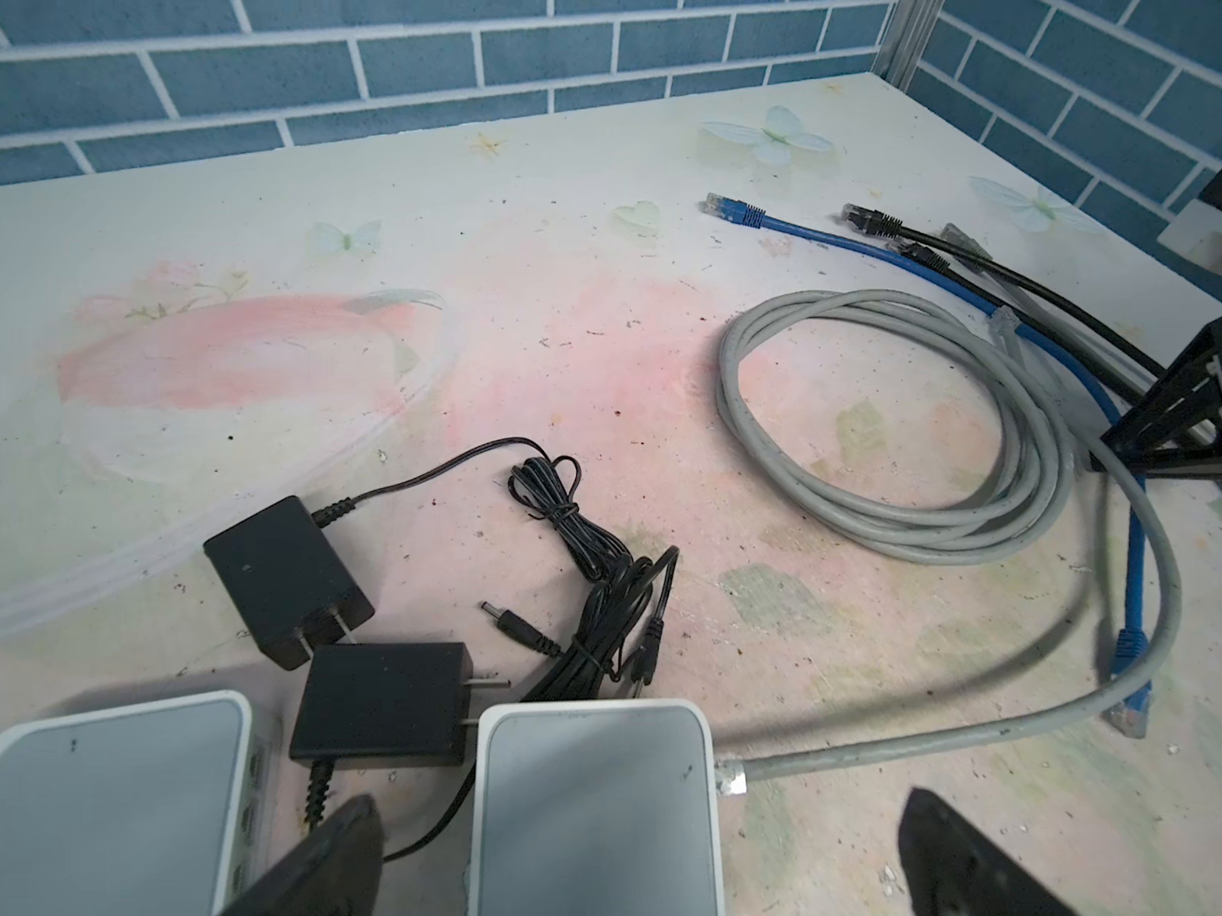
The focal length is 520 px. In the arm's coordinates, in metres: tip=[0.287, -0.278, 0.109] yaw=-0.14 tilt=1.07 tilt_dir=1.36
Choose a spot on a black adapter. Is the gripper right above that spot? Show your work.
Black adapter: at (300, 599)
Going straight down, the gripper lands at: (600, 846)
Offset right in the picture ~ -0.108 m
Offset up in the picture ~ 0.072 m
Picture right, in the arm's axes = (cos(yaw), sin(yaw)) = (cos(-0.14), sin(-0.14)) = (0.990, -0.140)
Picture up, in the arm's axes = (-sin(yaw), cos(yaw)) = (0.140, 0.990)
Move = offset right * picture right + offset up * picture up = -0.108 * (0.990, -0.140) + 0.072 * (0.140, 0.990) = (-0.097, 0.086) m
Target = tip + move = (0.287, -0.278) + (-0.097, 0.086) = (0.190, -0.192) m
Length of the move = sqrt((-0.097)**2 + 0.086**2) = 0.130 m
Lined up (within 0.02 m)? 0.130 >= 0.02, so no
